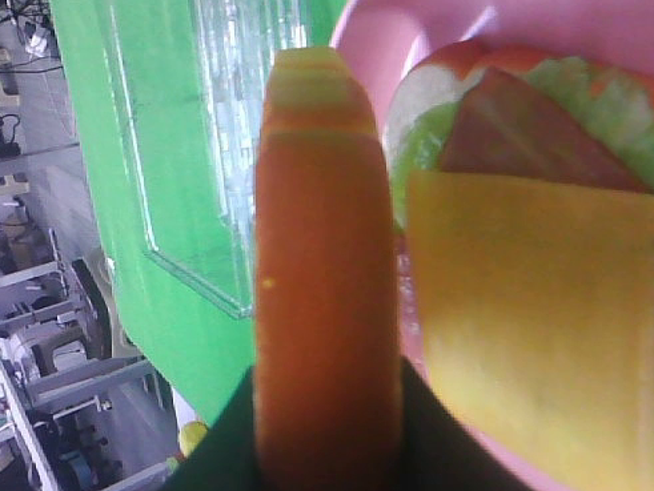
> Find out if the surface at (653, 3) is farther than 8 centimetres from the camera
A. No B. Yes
B
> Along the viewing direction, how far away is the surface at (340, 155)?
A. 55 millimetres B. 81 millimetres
B
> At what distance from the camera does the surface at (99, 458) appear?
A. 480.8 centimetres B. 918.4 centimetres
A
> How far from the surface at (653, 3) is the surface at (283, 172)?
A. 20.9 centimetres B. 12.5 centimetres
B
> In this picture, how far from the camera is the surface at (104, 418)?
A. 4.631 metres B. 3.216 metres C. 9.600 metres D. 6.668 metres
A
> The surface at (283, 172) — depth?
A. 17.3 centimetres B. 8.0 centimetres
B
